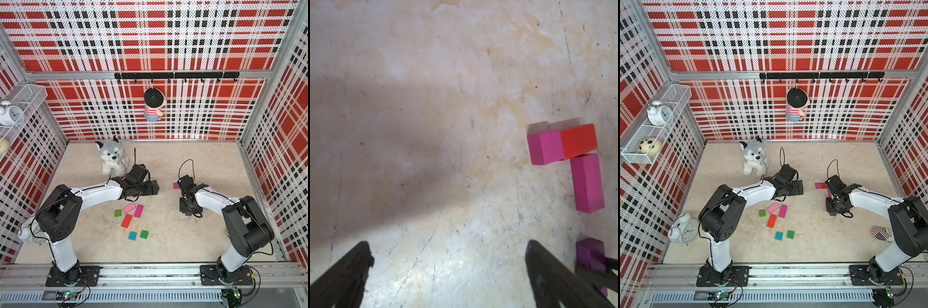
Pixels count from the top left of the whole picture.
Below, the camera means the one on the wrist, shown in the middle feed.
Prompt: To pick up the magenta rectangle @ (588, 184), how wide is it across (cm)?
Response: 3.2 cm.

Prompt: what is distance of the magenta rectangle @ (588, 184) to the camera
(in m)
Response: 0.194 m.

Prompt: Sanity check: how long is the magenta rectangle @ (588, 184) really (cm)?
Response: 6.3 cm.

